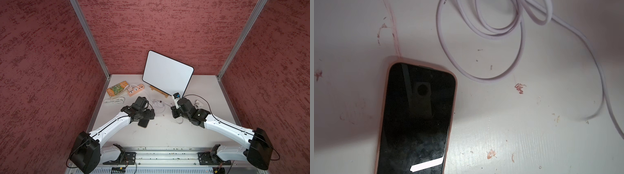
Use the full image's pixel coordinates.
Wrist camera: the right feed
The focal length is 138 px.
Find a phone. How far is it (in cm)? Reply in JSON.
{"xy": [416, 131], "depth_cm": 15.4}
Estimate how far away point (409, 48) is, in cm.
15.3
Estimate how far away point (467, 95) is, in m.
0.173
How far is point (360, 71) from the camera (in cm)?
14.3
